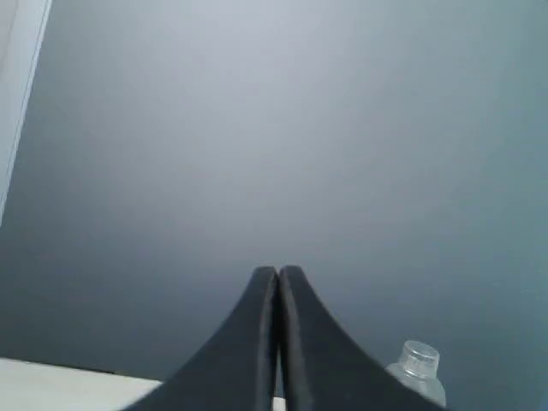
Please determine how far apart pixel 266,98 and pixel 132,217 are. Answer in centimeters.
around 41.0 cm
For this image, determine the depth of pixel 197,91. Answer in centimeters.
around 96.0 cm
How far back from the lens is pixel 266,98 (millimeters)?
around 989 mm
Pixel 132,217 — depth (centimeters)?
around 94.5 cm
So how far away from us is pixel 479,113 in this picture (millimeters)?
around 1094 mm
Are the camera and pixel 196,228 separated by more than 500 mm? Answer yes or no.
yes
